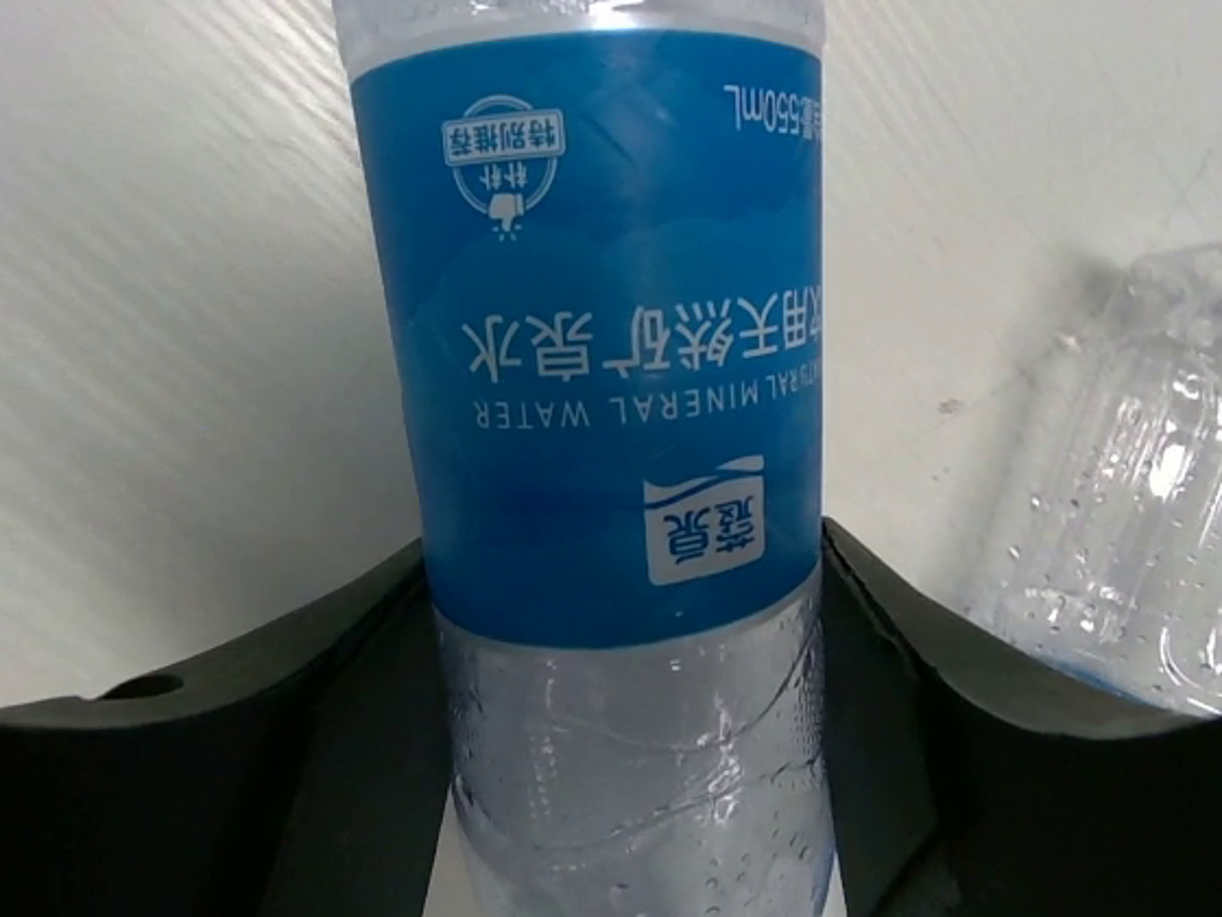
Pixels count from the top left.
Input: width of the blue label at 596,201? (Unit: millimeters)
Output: ~52 mm.
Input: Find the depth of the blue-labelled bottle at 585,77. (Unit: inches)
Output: ~3.2 in.
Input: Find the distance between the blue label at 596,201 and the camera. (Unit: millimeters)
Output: ~85 mm.
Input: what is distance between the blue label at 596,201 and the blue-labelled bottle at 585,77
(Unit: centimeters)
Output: ~1.2 cm.
